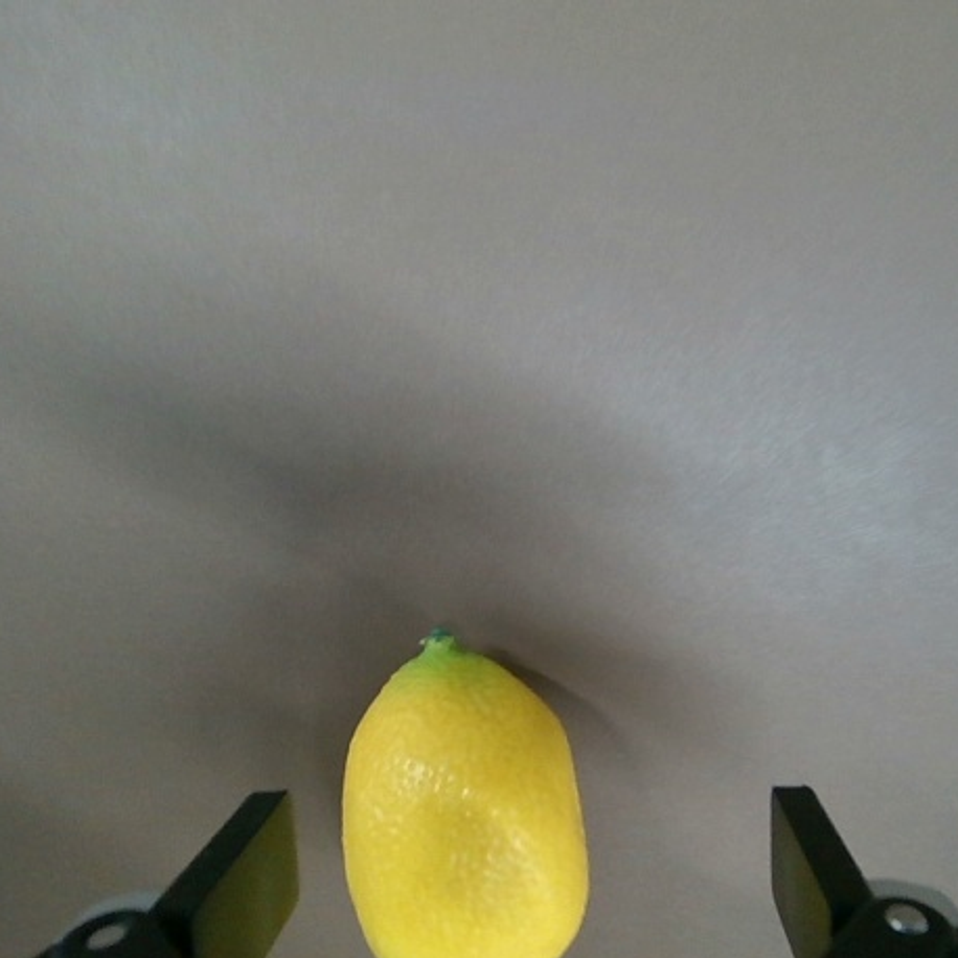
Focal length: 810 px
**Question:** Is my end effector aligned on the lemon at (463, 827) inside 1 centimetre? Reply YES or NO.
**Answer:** NO

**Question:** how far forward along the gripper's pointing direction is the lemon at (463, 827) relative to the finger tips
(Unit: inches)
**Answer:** 0.7 inches

